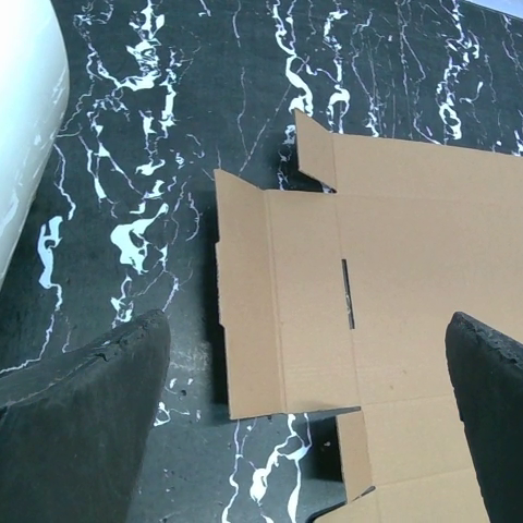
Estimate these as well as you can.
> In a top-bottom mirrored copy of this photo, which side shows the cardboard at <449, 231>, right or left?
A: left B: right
B
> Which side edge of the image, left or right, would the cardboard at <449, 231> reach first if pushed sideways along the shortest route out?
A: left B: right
B
